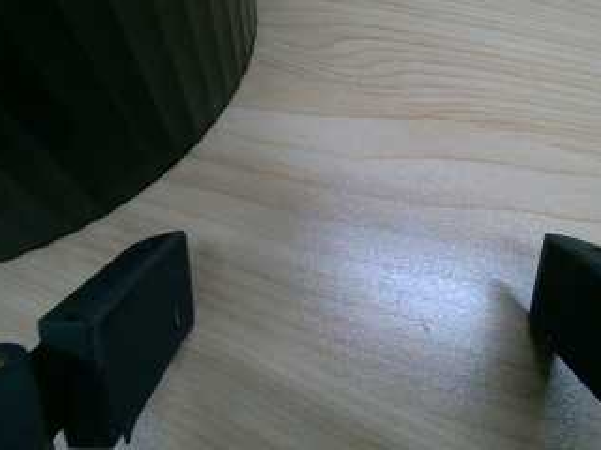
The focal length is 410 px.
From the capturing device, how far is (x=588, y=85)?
13.1 centimetres

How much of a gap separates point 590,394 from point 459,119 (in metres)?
0.083

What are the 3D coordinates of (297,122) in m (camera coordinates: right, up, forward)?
(-0.001, 0.032, 0.128)

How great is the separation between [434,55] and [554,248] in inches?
3.59

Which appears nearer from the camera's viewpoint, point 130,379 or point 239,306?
point 130,379

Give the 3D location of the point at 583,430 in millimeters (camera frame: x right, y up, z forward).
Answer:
(61, -45, 84)

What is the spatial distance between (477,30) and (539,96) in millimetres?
36

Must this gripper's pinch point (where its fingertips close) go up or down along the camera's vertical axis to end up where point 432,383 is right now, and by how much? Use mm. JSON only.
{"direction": "down", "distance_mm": 29}

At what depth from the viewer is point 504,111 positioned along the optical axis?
4.99 inches

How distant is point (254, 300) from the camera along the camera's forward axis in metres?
0.102

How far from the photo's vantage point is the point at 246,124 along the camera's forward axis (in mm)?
129

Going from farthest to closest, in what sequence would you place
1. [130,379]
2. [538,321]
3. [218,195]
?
[218,195] → [538,321] → [130,379]

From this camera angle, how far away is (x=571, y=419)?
8.5 cm

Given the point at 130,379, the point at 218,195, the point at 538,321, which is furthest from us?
the point at 218,195

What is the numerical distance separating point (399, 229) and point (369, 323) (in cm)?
2.7

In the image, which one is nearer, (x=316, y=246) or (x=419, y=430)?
(x=419, y=430)

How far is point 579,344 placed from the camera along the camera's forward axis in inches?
2.77

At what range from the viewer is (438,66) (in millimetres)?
138

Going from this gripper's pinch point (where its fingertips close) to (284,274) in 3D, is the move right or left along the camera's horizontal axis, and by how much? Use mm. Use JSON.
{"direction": "left", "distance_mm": 20}

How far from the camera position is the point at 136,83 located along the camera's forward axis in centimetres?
9.6

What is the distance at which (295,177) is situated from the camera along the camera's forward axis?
0.119m

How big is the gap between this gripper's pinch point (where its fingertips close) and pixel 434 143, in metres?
0.042

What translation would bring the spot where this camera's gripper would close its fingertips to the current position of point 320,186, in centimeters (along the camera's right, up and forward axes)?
(-1.0, 1.7, 0.5)

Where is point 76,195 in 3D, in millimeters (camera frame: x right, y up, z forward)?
(-55, 7, 104)

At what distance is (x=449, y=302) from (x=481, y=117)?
64mm

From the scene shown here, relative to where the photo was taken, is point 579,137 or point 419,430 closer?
point 419,430
